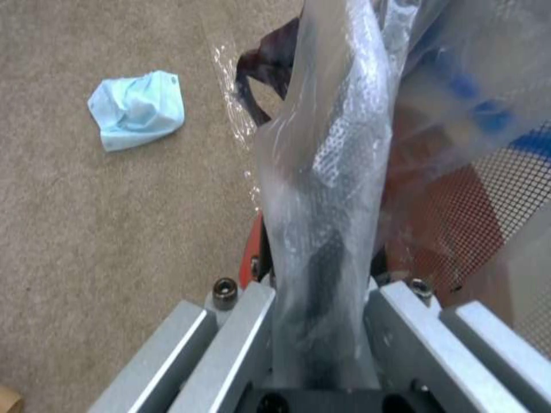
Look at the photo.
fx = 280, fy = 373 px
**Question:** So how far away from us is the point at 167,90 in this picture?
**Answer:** Around 15.7 in.

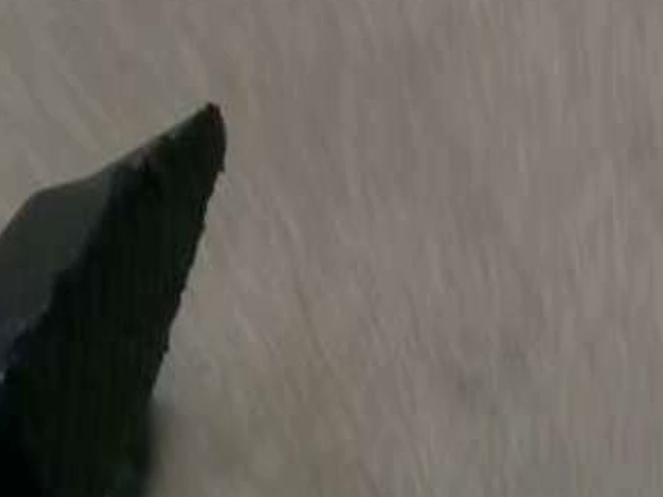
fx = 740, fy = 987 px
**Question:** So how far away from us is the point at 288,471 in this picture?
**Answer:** Around 9.9 in.

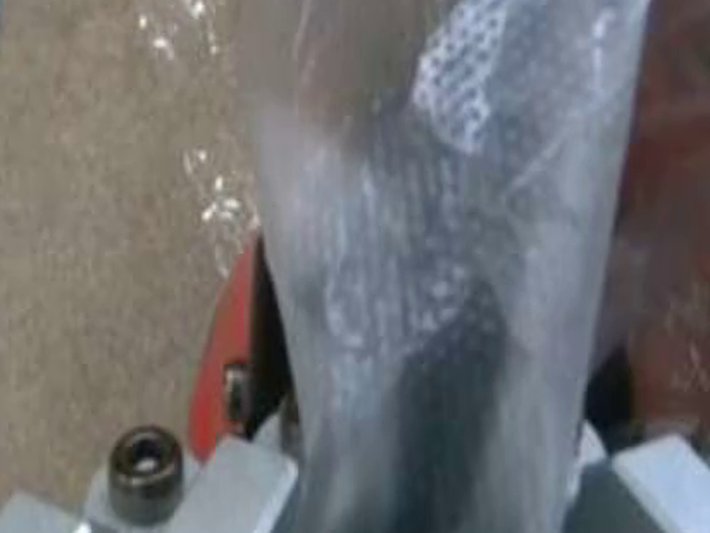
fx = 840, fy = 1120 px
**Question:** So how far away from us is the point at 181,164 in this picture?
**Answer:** Around 15.4 in.

